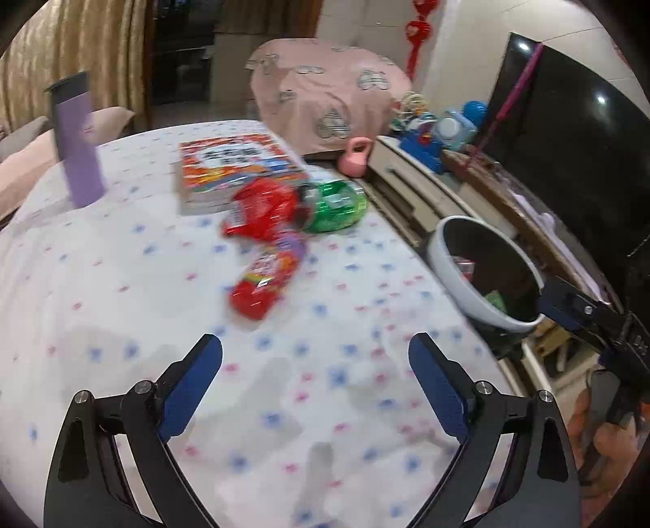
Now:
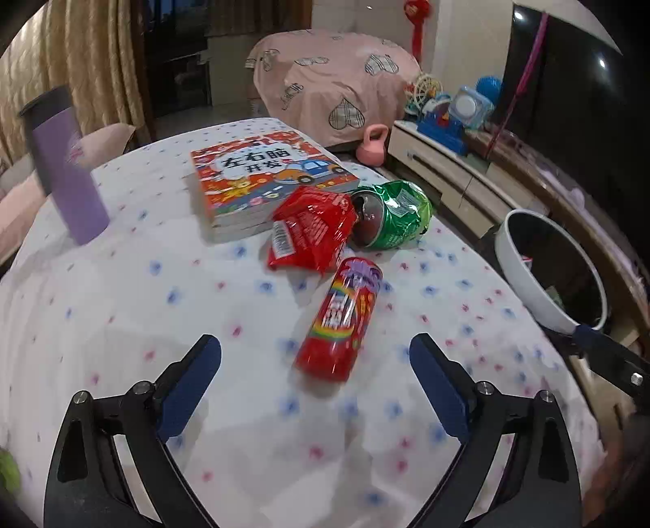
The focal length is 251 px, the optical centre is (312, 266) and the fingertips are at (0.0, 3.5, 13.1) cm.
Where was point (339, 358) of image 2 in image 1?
[259, 299]
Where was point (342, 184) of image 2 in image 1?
[295, 179]
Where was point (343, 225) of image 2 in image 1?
[284, 207]
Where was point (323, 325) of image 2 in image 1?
[250, 273]
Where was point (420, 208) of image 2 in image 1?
[355, 204]
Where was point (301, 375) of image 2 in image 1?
[231, 312]
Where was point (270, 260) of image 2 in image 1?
[225, 229]
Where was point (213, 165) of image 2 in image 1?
[196, 156]
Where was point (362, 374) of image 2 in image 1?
[279, 318]
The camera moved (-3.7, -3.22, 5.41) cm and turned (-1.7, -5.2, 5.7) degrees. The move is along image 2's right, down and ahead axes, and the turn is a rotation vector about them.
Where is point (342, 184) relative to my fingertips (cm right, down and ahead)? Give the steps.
Match in image 1: (295, 179)
Lens distortion: too large to triangulate
Depth ~ 24.9 cm
Right of the camera ~ 3.1 cm
Down from the camera ~ -8.5 cm
Offset = (right, down, depth) - fingertips = (3.1, -8.5, 24.9) - (0.0, 3.5, 13.1) = (3.1, -12.0, 11.8) cm
Between the fingers? no
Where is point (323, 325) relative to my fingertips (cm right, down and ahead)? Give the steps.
Match in image 1: (250, 273)
Lens distortion: small
Corrected for the turn = (250, 273) rotated by (1.7, 5.2, -5.7) degrees = (274, 270)
Disparity in y = 270 - 325 = -55 px
Pixels from centre = 270 - 266 = 4 px
Depth = (focal length * move down - pixels from centre * move ahead) / disparity = (251 * (-3.22) - 4 * 5.41) / (-55) = (-808.22 - 21.64) / (-55) = -829.86 / (-55) = 15.1 cm
Right of the camera = (x - centre x) * depth / focal length = (323 - 312) * 15.1 / 251 = 0.7 cm
Down from the camera = (y - centre y) * depth / focal length = (325 - 266) * 15.1 / 251 = 3.5 cm
Offset = (right, down, depth) - fingertips = (0.7, 3.5, 15.1) - (0.0, 3.5, 13.1) = (0.7, 0.0, 2.0) cm
Between the fingers? no
